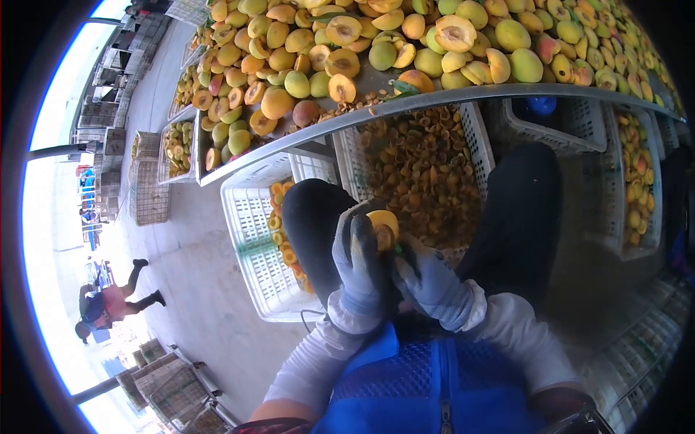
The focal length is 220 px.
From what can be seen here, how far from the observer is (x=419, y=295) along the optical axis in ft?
0.782

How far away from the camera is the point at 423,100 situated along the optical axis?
0.299m

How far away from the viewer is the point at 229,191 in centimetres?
72.6

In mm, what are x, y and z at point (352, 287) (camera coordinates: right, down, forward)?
(-12, 79, 255)

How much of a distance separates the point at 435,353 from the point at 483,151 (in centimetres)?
44.2

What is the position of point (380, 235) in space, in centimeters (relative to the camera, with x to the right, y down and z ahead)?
(2.0, 1.7, 25.5)

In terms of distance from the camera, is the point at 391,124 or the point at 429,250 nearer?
the point at 429,250

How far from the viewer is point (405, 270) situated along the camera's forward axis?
24.4cm

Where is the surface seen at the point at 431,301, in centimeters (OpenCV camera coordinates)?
(7.9, 9.4, 23.9)

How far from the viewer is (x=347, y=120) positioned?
340 millimetres

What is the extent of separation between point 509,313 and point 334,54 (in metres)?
0.518

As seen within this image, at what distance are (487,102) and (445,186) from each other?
1.165ft

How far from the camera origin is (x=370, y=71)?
0.364 metres

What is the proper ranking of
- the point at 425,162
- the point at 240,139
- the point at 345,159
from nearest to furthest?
1. the point at 240,139
2. the point at 345,159
3. the point at 425,162

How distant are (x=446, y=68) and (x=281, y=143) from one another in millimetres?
325

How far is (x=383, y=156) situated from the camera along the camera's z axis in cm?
67.9

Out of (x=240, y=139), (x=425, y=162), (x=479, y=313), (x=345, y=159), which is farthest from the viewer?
(x=425, y=162)

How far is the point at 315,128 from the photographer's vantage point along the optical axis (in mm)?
357

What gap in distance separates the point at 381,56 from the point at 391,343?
0.457m

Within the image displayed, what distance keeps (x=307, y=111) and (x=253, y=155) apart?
14.4 centimetres

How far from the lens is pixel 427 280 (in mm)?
239

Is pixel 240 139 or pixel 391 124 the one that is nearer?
pixel 240 139
